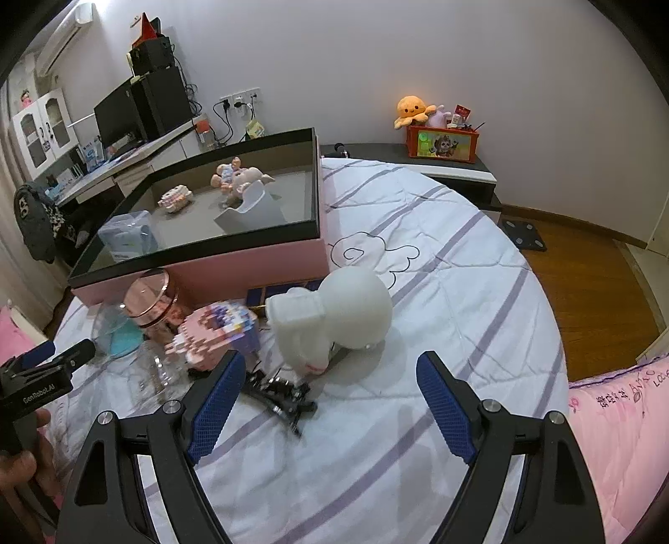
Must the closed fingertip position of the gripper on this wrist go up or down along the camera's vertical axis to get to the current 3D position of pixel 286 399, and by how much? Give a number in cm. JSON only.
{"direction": "down", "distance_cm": 2.5}

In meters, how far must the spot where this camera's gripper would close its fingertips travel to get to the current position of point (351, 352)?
0.026

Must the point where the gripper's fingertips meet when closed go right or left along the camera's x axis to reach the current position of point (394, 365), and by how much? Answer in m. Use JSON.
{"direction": "right", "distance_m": 0.037}

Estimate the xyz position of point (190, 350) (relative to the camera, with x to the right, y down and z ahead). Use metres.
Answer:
(-0.082, 0.037, 0.133)

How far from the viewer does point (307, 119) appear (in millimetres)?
1131

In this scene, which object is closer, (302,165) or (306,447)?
(306,447)

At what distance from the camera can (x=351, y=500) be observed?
96 mm

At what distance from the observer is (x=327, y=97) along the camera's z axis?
1.028m

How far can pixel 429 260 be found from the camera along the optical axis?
0.193 m

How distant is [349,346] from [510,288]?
0.135 m

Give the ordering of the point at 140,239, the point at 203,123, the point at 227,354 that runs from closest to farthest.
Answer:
1. the point at 227,354
2. the point at 140,239
3. the point at 203,123

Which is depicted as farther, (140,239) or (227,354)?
(140,239)

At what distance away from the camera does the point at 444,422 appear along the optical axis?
3.10 inches

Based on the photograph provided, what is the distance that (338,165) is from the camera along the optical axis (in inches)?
12.93

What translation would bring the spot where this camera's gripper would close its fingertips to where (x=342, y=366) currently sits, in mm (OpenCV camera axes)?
(7, 11, 18)

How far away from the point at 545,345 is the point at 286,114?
4.636 feet

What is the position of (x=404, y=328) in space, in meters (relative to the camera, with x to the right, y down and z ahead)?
(0.048, 0.027, 0.158)

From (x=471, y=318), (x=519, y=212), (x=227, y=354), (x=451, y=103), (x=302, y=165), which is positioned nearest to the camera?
(x=227, y=354)

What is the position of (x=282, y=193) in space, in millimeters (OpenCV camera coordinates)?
(-55, -111, 289)

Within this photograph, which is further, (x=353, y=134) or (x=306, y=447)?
(x=353, y=134)

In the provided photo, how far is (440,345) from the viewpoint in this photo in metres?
0.147

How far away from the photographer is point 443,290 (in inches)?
6.82

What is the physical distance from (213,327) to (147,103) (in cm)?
135.8

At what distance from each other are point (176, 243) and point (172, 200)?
0.088 metres

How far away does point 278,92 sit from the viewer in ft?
3.346

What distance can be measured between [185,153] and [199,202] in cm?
108.3

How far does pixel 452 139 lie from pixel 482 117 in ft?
1.076
